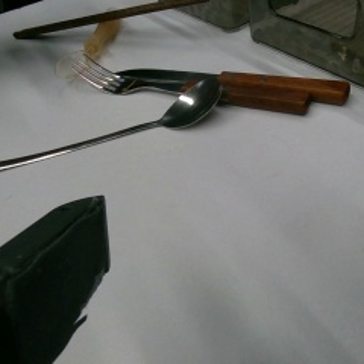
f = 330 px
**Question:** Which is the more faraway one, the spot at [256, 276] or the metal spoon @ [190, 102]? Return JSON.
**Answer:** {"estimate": "metal spoon @ [190, 102]"}

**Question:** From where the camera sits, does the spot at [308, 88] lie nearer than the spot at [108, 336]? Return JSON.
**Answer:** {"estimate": false}

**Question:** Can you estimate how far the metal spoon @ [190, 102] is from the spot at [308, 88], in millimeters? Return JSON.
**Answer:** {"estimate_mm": 81}

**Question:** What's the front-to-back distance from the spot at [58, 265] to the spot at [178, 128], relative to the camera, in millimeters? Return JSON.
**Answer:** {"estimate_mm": 167}

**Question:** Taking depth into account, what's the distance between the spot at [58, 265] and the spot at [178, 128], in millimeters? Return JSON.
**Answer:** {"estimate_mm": 177}

